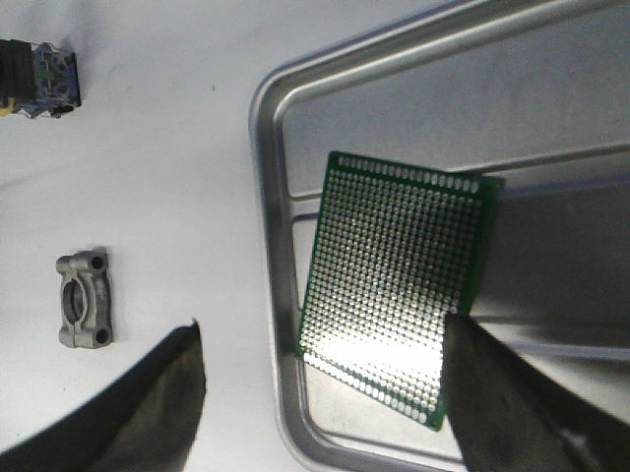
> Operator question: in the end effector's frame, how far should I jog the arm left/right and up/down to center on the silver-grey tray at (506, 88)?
right: 51 millimeters; up: 58 millimeters
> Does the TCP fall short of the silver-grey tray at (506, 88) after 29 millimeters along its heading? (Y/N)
Y
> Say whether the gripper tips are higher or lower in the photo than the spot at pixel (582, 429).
higher
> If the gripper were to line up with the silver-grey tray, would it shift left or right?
right
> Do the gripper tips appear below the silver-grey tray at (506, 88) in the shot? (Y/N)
Y
